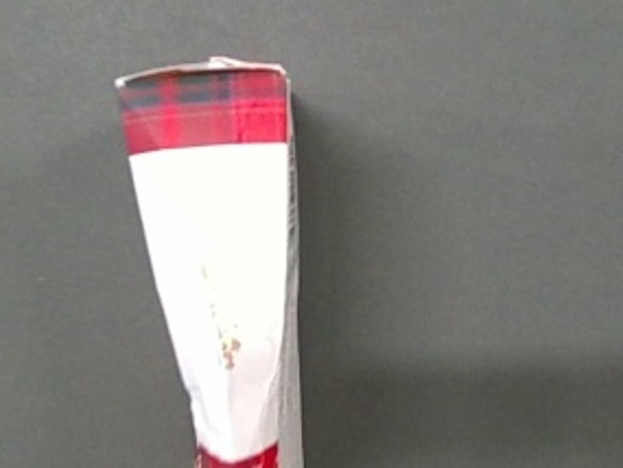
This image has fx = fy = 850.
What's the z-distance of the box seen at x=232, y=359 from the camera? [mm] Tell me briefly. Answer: It's about 194mm away.
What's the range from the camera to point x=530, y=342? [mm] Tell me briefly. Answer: 306mm.
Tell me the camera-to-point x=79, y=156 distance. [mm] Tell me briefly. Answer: Looks like 303mm.
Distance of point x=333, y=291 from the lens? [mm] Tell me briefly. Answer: It's about 305mm away.
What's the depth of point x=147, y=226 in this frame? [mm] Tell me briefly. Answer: Approximately 196mm.
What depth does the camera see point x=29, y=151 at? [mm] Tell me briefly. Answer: Its depth is about 303mm.
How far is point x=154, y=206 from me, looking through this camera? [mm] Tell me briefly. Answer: It's roughly 193mm from the lens.
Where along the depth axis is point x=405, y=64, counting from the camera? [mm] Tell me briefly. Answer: Roughly 297mm from the viewpoint.
